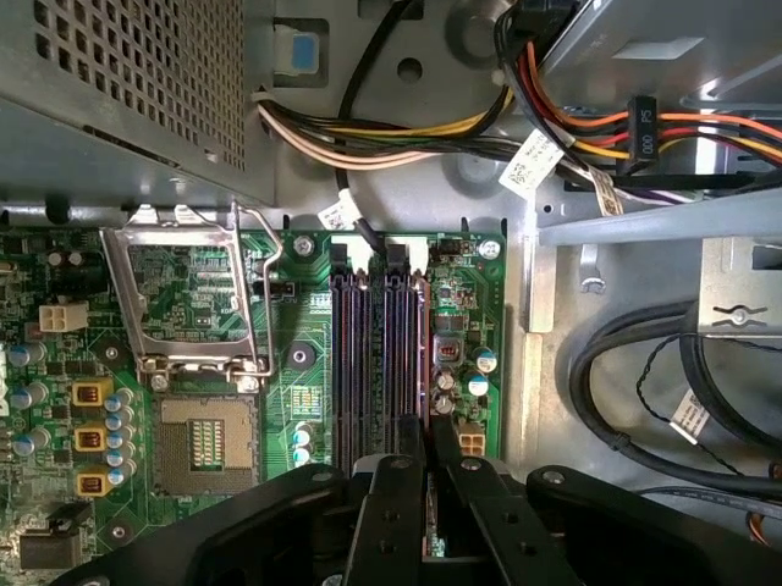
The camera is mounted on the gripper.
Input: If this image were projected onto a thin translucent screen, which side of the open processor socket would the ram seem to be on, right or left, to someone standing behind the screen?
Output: Left
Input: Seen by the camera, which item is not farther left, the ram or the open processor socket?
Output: The ram
